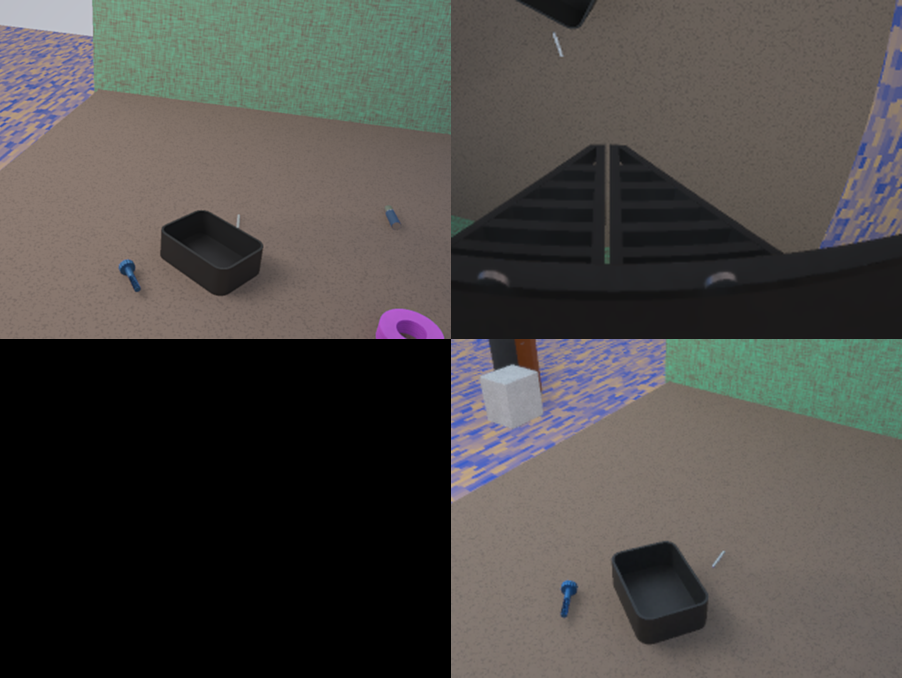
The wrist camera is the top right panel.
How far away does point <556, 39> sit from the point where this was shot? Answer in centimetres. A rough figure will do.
44 centimetres.
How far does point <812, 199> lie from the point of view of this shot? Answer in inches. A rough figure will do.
24 inches.
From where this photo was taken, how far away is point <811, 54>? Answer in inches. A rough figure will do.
16 inches.
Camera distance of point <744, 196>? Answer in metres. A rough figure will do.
0.63 metres.
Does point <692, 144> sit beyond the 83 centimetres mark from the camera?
No.
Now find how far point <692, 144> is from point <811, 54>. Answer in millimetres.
210 millimetres.
